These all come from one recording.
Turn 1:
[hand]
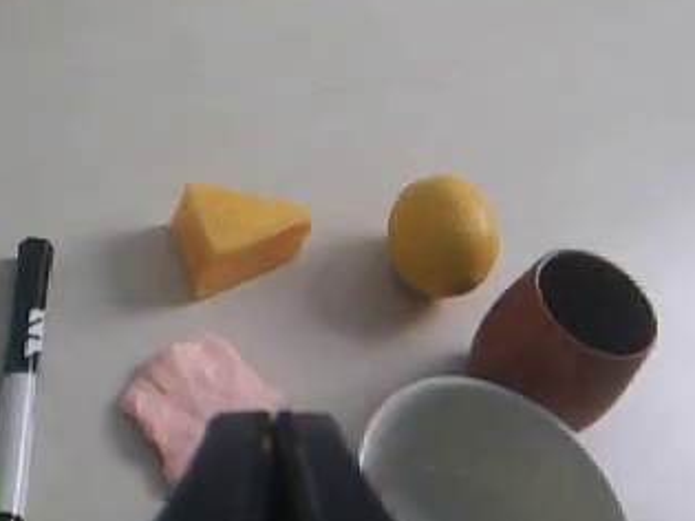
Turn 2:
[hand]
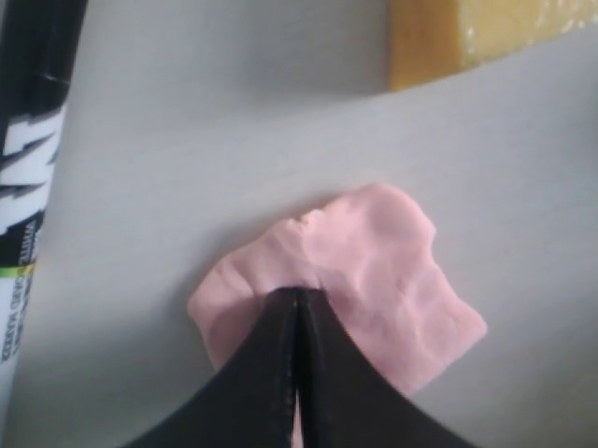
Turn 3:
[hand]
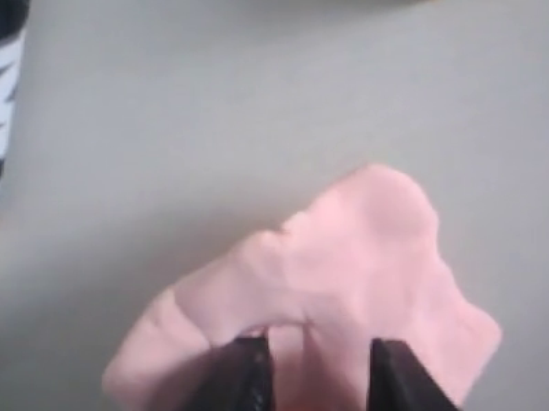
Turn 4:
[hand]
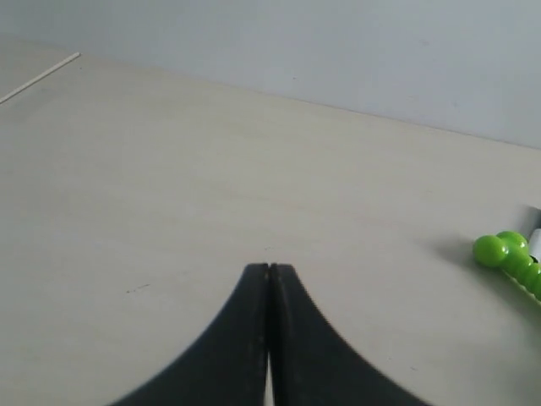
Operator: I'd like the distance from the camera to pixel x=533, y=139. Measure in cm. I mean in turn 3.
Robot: 14.6 cm
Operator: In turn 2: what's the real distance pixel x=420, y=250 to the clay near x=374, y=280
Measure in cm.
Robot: 1.4 cm
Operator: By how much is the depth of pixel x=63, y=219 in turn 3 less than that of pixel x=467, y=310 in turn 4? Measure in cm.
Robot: 21.4 cm
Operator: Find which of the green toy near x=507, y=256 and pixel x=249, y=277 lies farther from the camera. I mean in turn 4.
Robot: the green toy near x=507, y=256
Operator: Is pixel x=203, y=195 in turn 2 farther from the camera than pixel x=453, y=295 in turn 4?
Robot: no
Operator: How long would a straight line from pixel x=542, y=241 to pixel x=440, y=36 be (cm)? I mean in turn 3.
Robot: 5.1 cm
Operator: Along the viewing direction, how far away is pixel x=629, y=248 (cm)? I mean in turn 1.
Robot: 69.0 cm
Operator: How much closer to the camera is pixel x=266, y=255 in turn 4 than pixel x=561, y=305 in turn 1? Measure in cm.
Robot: 20.1 cm
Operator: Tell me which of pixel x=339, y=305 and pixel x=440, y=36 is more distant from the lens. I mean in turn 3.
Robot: pixel x=440, y=36
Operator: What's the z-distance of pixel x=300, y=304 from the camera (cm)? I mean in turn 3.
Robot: 11.7 cm
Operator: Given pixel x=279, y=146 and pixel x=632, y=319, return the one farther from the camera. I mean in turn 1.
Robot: pixel x=279, y=146
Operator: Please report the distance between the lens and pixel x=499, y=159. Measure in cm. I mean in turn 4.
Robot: 60.7 cm
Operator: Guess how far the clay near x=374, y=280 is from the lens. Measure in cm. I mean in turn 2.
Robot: 11.8 cm
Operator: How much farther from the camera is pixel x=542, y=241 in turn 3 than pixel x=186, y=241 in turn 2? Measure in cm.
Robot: 3.5 cm
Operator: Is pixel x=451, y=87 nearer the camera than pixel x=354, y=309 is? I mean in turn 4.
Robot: no
